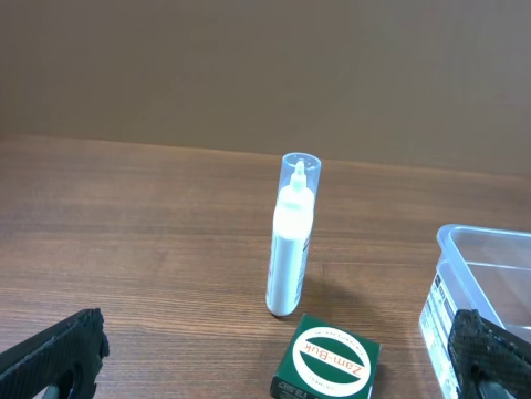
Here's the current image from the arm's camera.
### Measure the sideways offset of the container @ 513,275 from the jaws.
[1] 8.0in to the right [2] 8.0in to the left
1

### How far must the end effector travel sideways and vertically to aim directly at the small green Zam-Buk box @ 326,370?
[1] 1.3in to the right, 5.7in down [2] 1.3in to the right, 5.7in up [3] 1.3in to the left, 5.7in up [4] 1.3in to the left, 5.7in down
1

### What's the distance to the container @ 513,275 from the camera position?
[1] 5.8in [2] 12.1in
2

### Is the small spray bottle @ 292,211 on the gripper's right or left side?
[1] left [2] right
2

### Range to the small spray bottle @ 292,211?
[1] 3.0in [2] 5.6in [3] 1.5in [4] 10.7in
4

### By how much should the gripper move forward to bring its tips level with the small green Zam-Buk box @ 326,370?
[1] 6.4in [2] 10.3in [3] 4.0in
3

